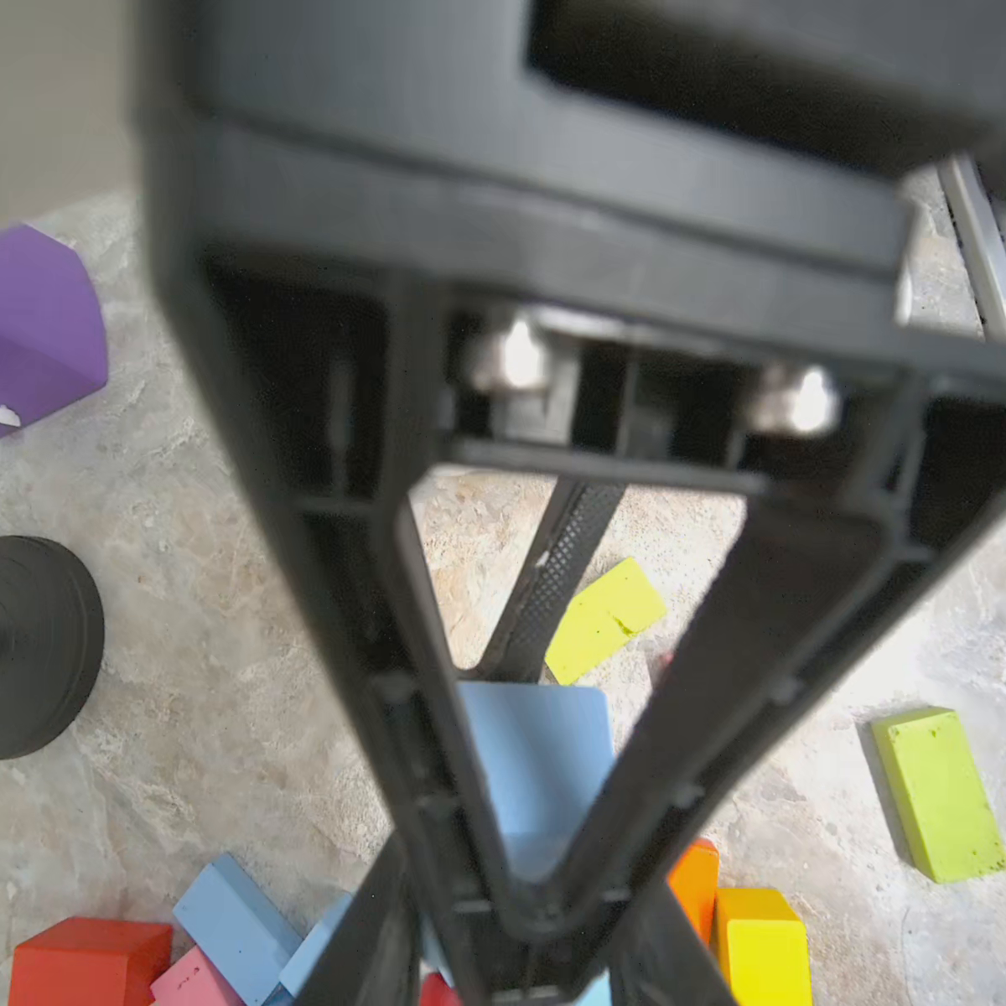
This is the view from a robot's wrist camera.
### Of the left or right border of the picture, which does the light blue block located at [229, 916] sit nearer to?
left

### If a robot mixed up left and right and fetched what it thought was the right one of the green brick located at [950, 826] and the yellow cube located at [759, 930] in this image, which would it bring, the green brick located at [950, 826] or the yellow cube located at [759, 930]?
the yellow cube

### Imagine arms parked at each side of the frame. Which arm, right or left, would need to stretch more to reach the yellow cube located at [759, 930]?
left

